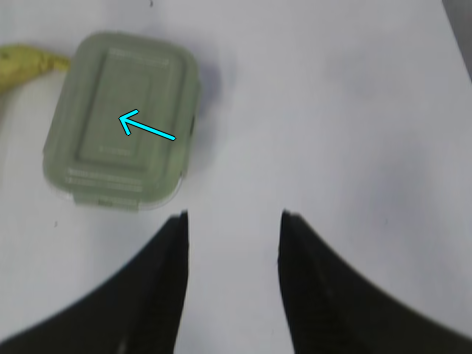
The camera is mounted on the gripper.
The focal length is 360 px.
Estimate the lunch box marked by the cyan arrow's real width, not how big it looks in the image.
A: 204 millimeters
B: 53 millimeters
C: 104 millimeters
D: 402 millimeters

C

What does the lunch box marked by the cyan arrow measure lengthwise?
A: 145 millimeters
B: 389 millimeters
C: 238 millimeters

A

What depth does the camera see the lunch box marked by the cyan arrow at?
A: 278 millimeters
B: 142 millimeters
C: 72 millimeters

A

